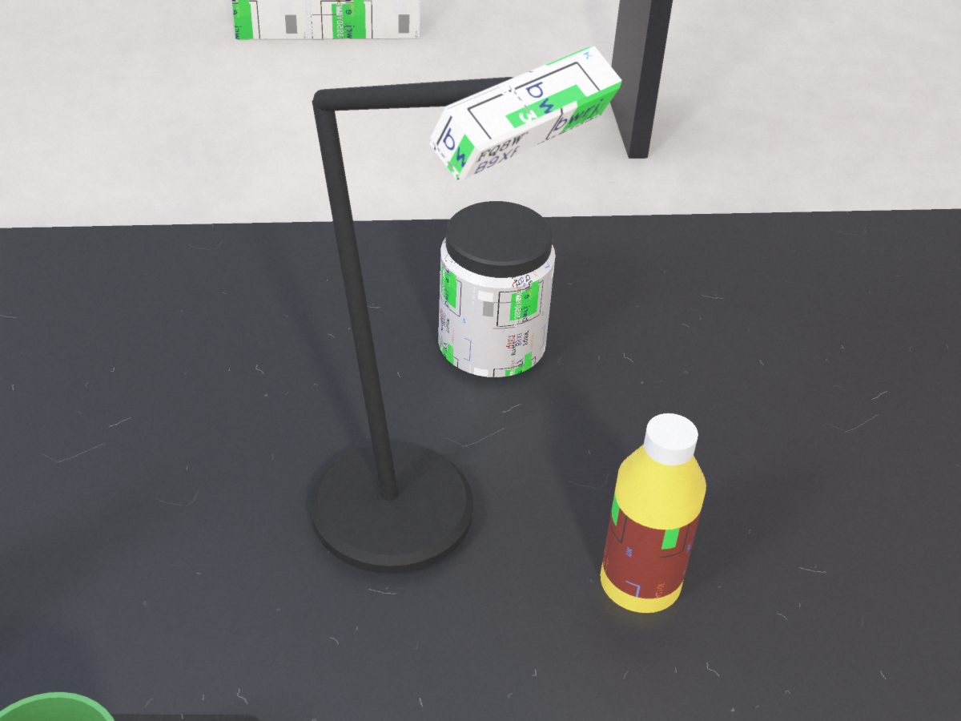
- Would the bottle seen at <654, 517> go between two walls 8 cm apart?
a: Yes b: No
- a
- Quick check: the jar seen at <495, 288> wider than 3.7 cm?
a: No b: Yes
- b
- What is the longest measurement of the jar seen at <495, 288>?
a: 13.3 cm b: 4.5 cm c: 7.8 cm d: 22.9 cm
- a
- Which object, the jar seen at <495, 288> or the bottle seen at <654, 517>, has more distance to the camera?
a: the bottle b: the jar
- b
